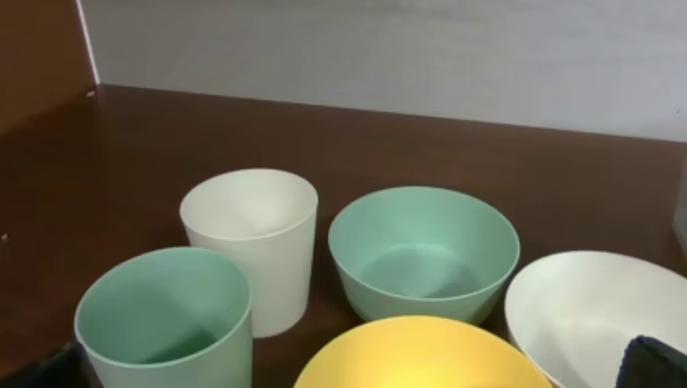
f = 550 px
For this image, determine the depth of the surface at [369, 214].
roughly 39.3 centimetres
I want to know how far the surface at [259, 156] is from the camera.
roughly 55.6 centimetres
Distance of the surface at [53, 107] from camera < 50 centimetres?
no
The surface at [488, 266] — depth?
roughly 36.7 centimetres
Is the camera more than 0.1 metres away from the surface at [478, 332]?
yes
